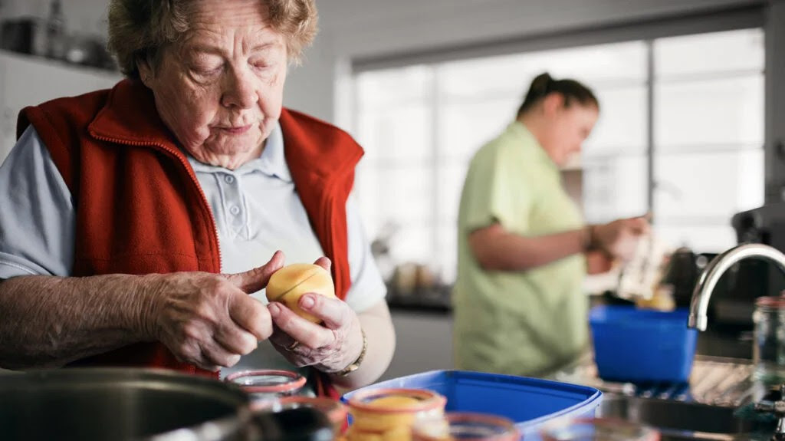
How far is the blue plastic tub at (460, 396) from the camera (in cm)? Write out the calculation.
Endpoints: (362, 390), (594, 414)
Real size ~ 28.8 cm
Apparent size = sqrt((594 - 362)**2 + (414 - 390)**2) = 233 px
Focal length ~ 710 px
Distance = focal length * real size / apparent size = 710 * 28.8 / 233 = 87.8 cm
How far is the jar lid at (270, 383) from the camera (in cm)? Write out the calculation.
Endpoints: (224, 380), (306, 382)
Real size ~ 8.3 cm
Apparent size = sqrt((306 - 224)**2 + (382 - 380)**2) = 82 px
Distance = focal length * real size / apparent size = 710 * 8.3 / 82 = 71.9 cm
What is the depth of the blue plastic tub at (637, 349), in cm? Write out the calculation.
Endpoints: (591, 338), (698, 338)
Real size ~ 25.6 cm
Apparent size = 698 - 591 = 107 px
Distance = focal length * real size / apparent size = 710 * 25.6 / 107 = 169.9 cm
